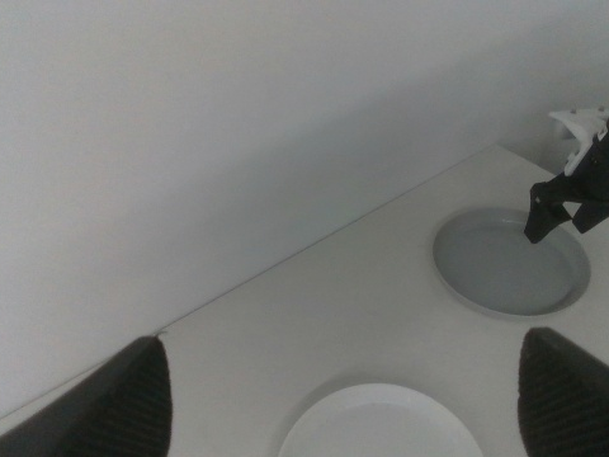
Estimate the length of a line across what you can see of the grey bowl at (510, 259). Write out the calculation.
True size ≈ 18.5 cm
Opposite edges: (439, 229), (579, 294)
Size in the image = √((579 - 439)² + (294 - 229)²) = 154 px
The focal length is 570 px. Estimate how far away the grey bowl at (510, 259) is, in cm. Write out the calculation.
Distance from the camera = focal length × true size / size in the image = 570 × 18.5 / 154 = 68.5 cm
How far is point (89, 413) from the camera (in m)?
0.09
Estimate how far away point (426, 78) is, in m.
0.74
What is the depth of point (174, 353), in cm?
67.1
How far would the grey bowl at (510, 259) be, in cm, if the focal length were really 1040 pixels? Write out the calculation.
Distance from the camera = focal length × true size / size in the image = 1040 × 18.5 / 154 = 124.9 cm
